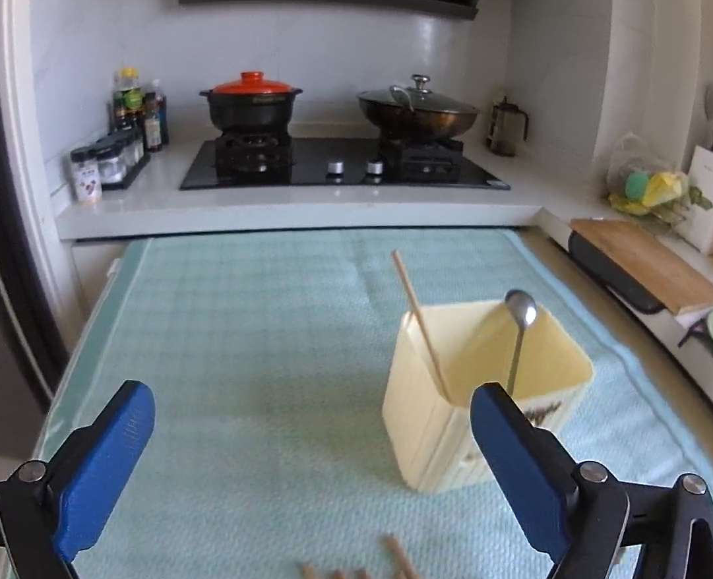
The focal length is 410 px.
**Question:** From where this photo was taken, how far away is pixel (214, 318)?
**Answer:** Pixel (214, 318) has a depth from the camera of 0.52 m.

**Question:** Give the pixel coordinates of a cream-coloured ribbed plastic utensil holder.
**Answer:** (429, 421)

**Question:** Locate the long-handled metal spoon with one point.
**Answer:** (520, 337)

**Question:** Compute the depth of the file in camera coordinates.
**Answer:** I can't answer that: there isn't a file in the photo.

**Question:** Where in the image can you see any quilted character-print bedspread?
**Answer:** I don't see the quilted character-print bedspread anywhere in the frame.

**Question:** Quick one: depth of pixel (545, 527)?
**Answer:** From the lens, pixel (545, 527) is about 0.07 m away.

**Question:** Find the pale blue-green woven cloth. Give the pixel, then the depth in m.
**Answer:** (248, 337), 0.49 m

